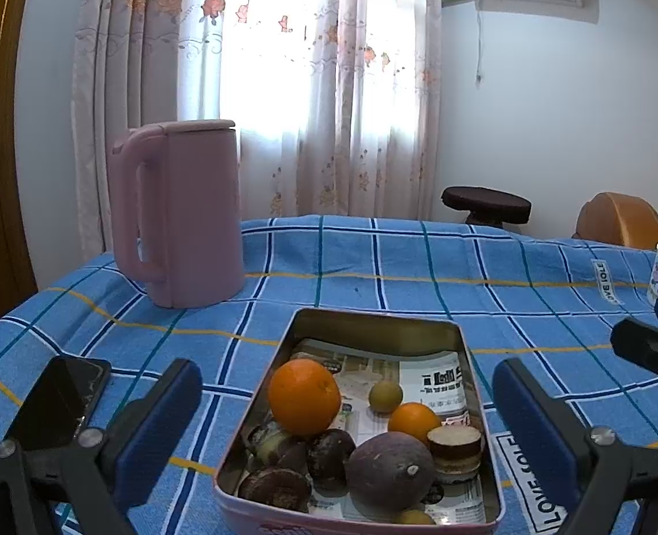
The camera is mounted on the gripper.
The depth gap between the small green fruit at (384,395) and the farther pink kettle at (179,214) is 0.109 m.
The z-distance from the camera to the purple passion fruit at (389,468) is 0.163 m.
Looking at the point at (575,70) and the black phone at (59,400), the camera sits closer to the black phone at (59,400).
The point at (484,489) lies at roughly 0.165 m from the camera.
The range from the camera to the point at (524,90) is 2.054 m.
